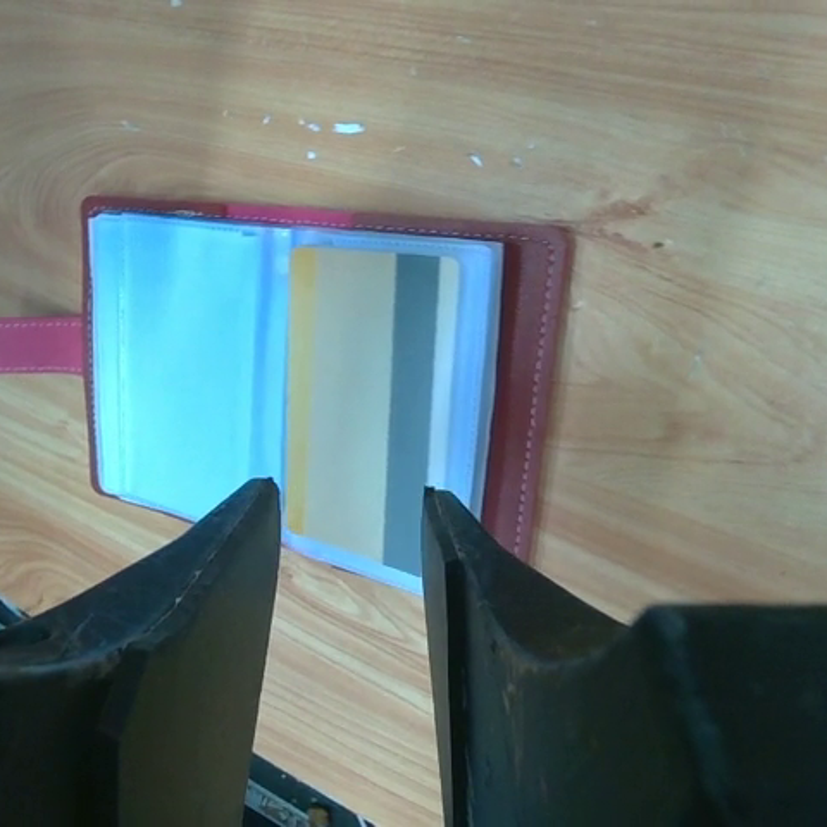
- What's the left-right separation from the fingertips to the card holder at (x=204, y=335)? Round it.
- About 5 centimetres left.
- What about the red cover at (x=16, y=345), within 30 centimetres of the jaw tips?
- yes
